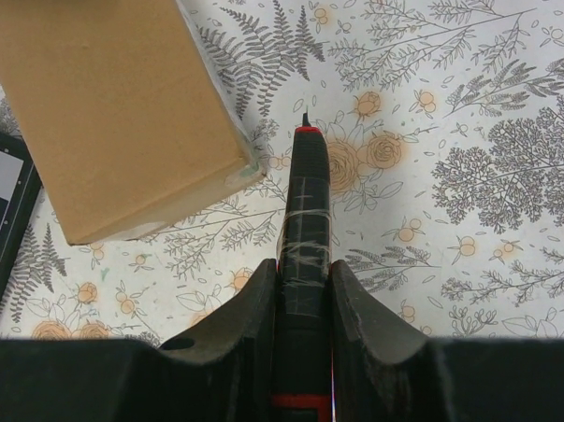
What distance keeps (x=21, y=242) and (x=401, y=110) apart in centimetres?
34.7

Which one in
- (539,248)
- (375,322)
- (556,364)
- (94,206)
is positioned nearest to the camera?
(556,364)

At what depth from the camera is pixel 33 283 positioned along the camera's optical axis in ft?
1.212

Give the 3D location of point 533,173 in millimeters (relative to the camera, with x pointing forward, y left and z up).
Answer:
(294, -190, 29)

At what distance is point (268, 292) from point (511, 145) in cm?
26.7

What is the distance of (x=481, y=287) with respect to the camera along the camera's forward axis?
299mm

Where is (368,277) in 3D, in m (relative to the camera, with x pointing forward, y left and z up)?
(0.315, -0.068, -0.053)

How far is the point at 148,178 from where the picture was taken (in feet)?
0.780

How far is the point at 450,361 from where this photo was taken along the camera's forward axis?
0.114 feet

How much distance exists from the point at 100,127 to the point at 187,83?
57 millimetres

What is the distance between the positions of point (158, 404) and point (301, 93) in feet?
1.012

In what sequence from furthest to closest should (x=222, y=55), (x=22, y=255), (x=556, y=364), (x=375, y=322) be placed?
(x=22, y=255), (x=222, y=55), (x=375, y=322), (x=556, y=364)

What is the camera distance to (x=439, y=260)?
305mm

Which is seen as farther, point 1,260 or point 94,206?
point 1,260

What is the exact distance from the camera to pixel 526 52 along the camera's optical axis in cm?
29.6

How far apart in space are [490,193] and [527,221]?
3.5 centimetres

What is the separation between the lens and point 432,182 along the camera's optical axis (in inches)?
12.10

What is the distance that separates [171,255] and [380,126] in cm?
20.1

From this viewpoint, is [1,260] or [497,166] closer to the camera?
[497,166]

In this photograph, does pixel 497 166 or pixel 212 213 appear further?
pixel 212 213

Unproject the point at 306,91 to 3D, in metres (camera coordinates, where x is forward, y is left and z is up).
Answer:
(0.327, -0.020, 0.096)

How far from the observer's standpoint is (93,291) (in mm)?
359

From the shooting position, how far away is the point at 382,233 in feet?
1.029
